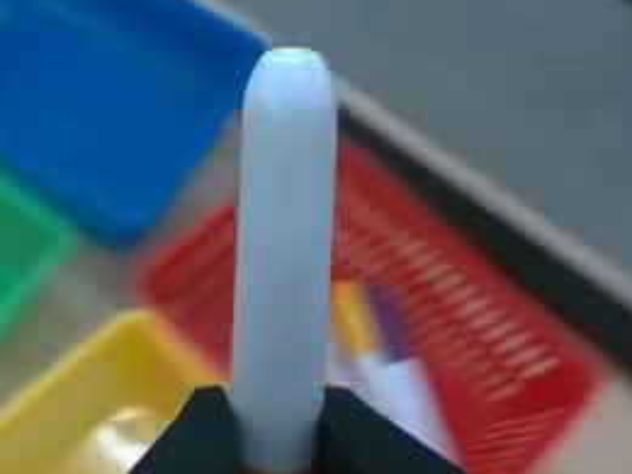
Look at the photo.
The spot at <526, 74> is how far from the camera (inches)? 62.4 inches
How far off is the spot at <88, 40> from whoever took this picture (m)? 0.400 metres
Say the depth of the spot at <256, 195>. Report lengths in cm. 9.6 centimetres
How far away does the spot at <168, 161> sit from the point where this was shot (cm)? 37.7 centimetres
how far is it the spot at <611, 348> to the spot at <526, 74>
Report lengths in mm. 1278 millimetres
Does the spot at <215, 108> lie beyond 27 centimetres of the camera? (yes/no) Yes
